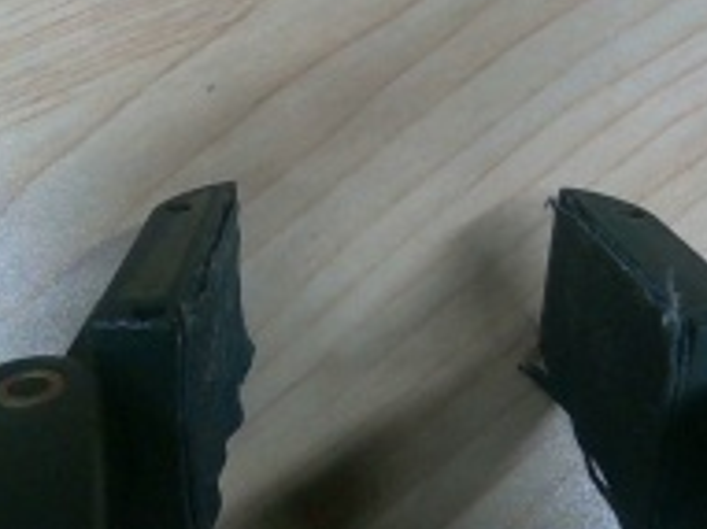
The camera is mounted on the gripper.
true distance the spot at x=360, y=360 to the spot at x=645, y=334:
4 centimetres
the spot at x=705, y=86 depth:
12 centimetres
camera-to-spot at x=360, y=360 distance:
11 centimetres
